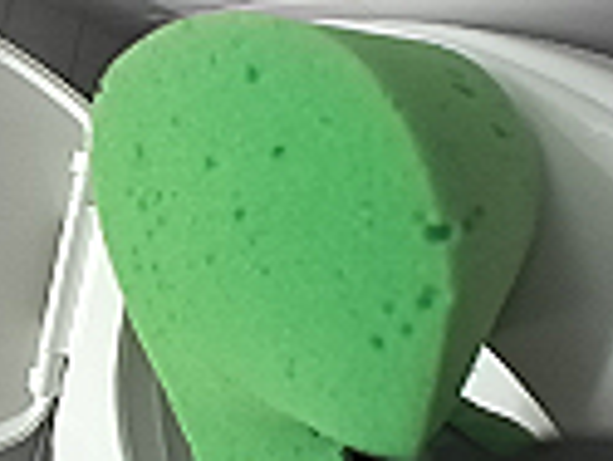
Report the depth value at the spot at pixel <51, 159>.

336 millimeters

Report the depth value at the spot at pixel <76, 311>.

338 millimeters

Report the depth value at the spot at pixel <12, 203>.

335 millimeters

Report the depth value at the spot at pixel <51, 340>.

338 millimeters

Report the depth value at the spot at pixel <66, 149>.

338 millimeters

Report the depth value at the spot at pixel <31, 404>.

349 millimeters

